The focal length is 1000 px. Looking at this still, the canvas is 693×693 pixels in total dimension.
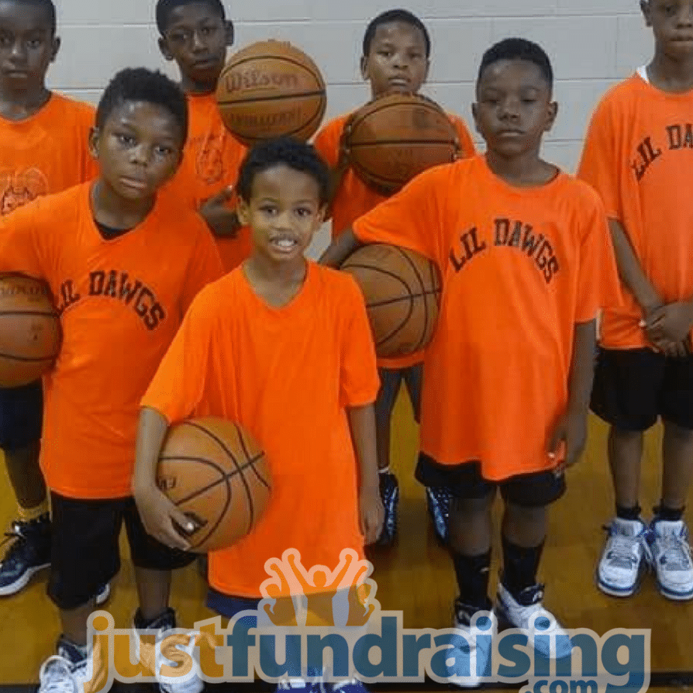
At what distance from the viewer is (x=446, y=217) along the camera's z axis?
2135mm

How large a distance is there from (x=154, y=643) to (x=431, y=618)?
71 cm

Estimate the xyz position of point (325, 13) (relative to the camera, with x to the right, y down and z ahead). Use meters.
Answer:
(-0.08, -1.30, 3.91)

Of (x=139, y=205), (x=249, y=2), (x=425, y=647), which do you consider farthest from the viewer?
(x=249, y=2)

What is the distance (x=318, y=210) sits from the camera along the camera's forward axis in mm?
1954

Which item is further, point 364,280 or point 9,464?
point 9,464

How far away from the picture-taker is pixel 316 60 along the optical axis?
156 inches

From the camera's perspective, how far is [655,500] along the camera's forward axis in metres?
3.18

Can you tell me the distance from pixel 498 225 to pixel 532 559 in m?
0.85

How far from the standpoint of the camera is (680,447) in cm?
272

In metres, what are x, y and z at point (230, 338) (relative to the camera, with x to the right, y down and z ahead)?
(-0.22, -0.02, 1.91)

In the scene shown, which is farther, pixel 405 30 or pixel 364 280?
pixel 405 30

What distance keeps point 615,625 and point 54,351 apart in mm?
1546

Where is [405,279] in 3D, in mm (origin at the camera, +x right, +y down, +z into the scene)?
(123, -141, 2105)

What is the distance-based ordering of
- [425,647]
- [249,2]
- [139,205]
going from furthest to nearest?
[249,2]
[425,647]
[139,205]

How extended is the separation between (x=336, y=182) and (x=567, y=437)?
0.86 m

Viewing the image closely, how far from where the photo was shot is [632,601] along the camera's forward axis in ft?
8.75

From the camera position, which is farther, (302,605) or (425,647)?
(425,647)

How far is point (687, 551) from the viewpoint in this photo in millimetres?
2761

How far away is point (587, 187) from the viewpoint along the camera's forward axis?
2.10 meters

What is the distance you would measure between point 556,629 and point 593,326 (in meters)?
0.78

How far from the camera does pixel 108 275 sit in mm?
2032

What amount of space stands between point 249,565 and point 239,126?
1.01 m
